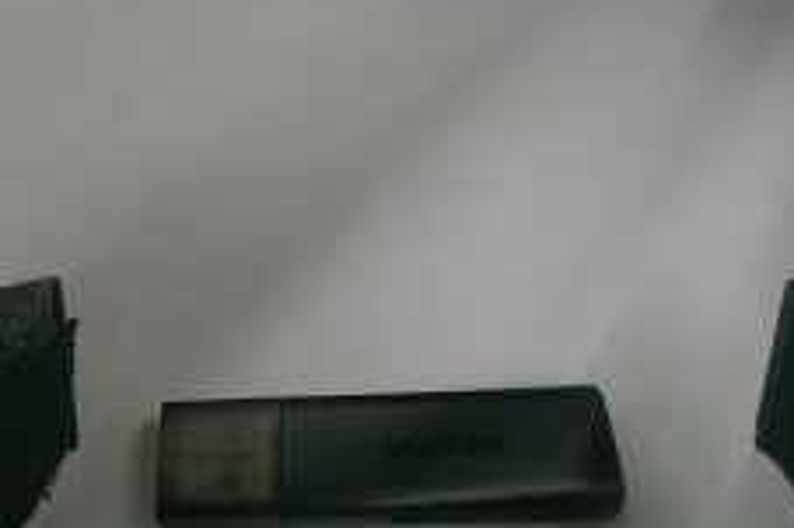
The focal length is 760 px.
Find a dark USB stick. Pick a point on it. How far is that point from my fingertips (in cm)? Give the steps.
Where the fingertips would meet: at (414, 313), depth ≈ 11.4 cm
Dark USB stick: at (390, 456), depth ≈ 10.0 cm
Forward = object depth − fingertip depth = 10.0 − 11.4 = -1.4 cm
Right of the fingertips ≈ -0.4 cm
Down from the fingertips ≈ 1.8 cm
Distance = √(forward² + right² + down²) = √((-1.4)² + (-0.4)² + 1.8²) = 2.3 cm
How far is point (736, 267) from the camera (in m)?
0.135
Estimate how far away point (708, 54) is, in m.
0.164
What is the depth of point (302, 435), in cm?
10.1
